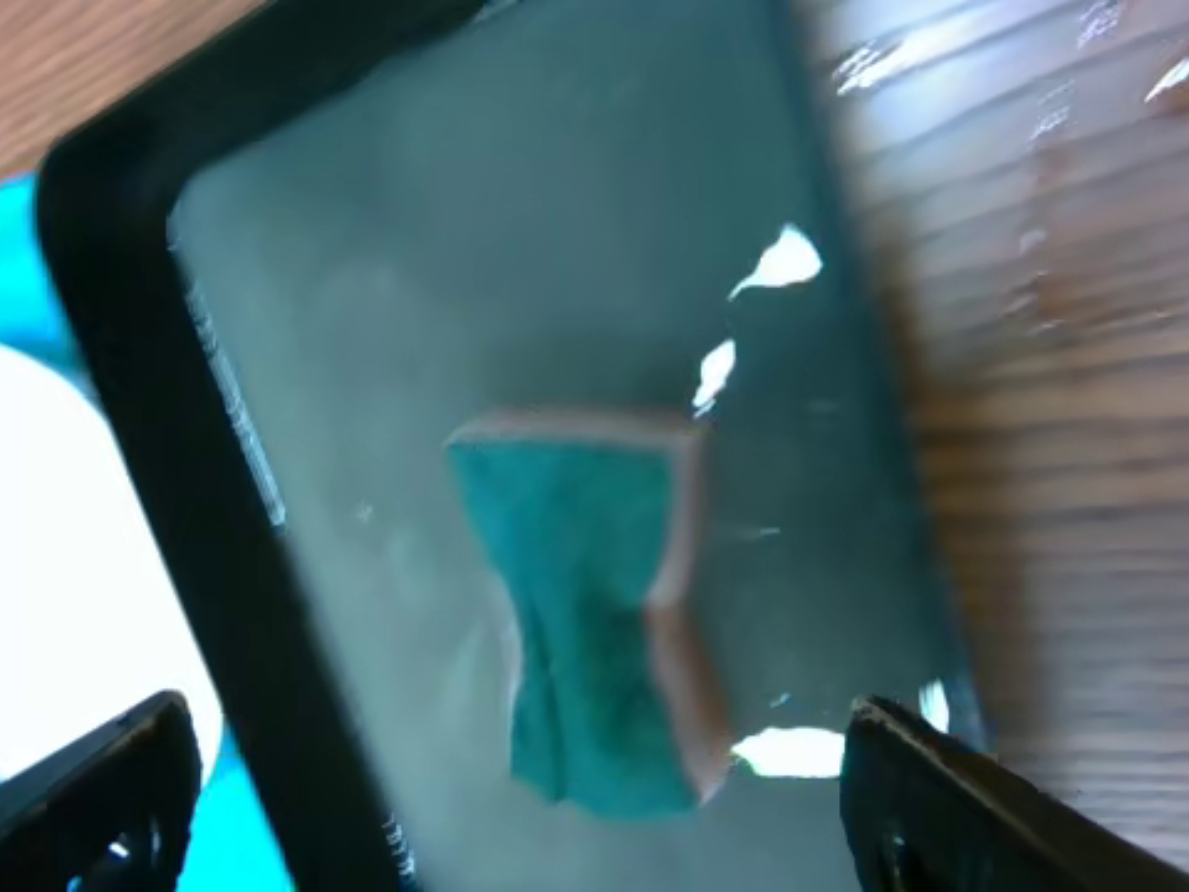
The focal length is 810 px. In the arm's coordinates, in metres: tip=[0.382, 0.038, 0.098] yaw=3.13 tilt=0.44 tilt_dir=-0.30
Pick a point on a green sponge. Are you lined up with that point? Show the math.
Green sponge: at (575, 479)
Where the gripper would land: (684, 498)
Gap right in the picture ≈ -0.023 m
Gap up in the picture ≈ 0.002 m
Picture right, in the arm's axes = (cos(yaw), sin(yaw)) = (cos(3.13), sin(3.13)) = (-1.000, 0.012)
Picture up, in the arm's axes = (-sin(yaw), cos(yaw)) = (-0.012, -1.000)
Move = gap right * picture right + gap up * picture up = -0.023 * (-1.000, 0.012) + 0.002 * (-0.012, -1.000) = (0.023, -0.002) m
Goal = tip + move = (0.382, 0.038) + (0.023, -0.002) = (0.405, 0.036) m
Length of the move = sqrt(0.023^2 + (-0.002)^2) = 0.023 m
Lined up (within 0.02 m)? 0.023 >= 0.02, so no
